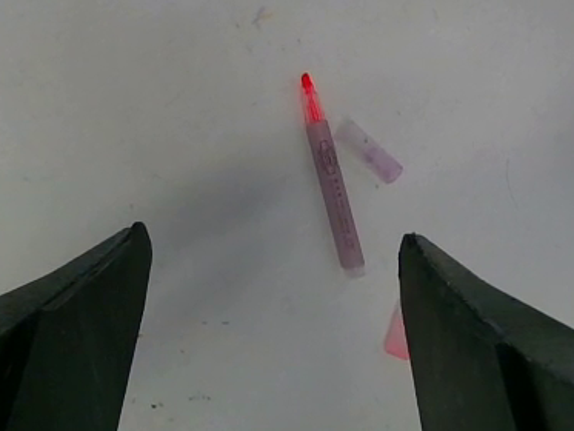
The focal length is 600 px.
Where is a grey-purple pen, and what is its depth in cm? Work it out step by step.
Pixel: (319, 131)
Edge pixels: (304, 74), (355, 274)
Apparent size = √((355 - 304)² + (274 - 74)²) = 206 px
True size ≈ 10.6 cm
Depth = focal length × true size / apparent size = 600 × 10.6 / 206 = 30.9 cm
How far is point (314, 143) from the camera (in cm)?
30.8
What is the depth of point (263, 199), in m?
0.296
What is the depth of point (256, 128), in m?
0.298
